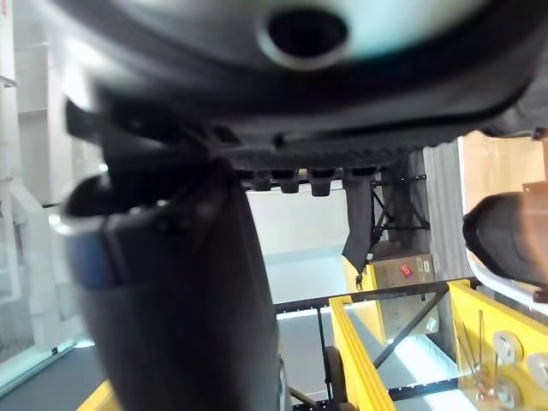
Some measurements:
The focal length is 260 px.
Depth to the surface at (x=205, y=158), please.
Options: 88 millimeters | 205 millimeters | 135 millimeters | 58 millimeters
58 millimeters

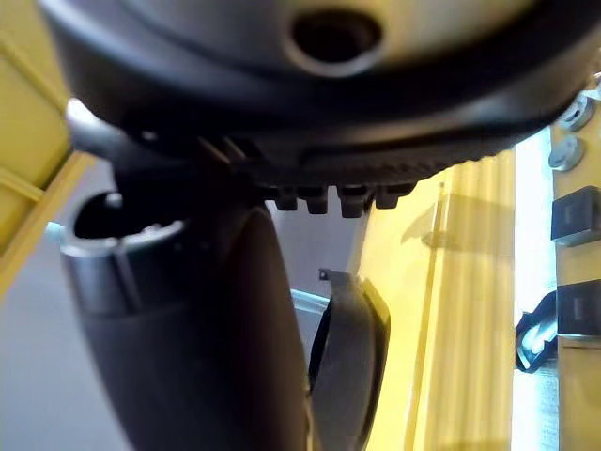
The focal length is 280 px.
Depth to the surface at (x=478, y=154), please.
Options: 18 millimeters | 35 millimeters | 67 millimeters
67 millimeters

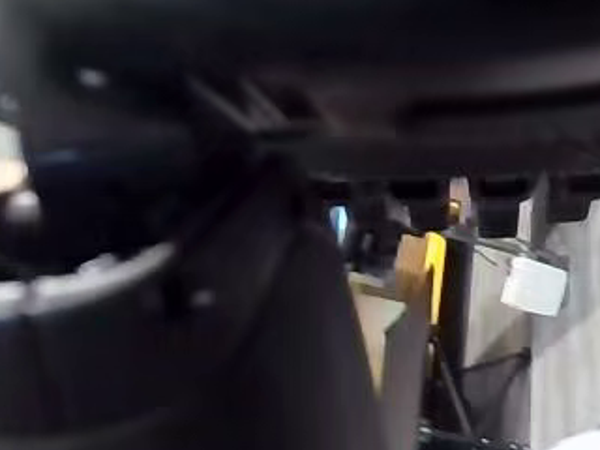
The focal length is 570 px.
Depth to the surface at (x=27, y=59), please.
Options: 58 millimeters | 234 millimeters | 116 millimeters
58 millimeters

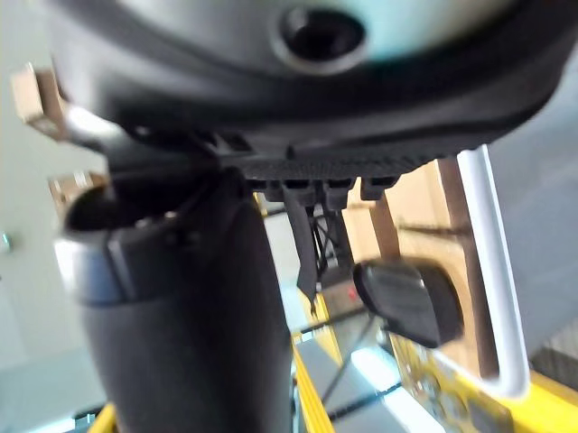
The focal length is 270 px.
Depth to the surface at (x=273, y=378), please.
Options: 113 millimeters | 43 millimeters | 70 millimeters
70 millimeters

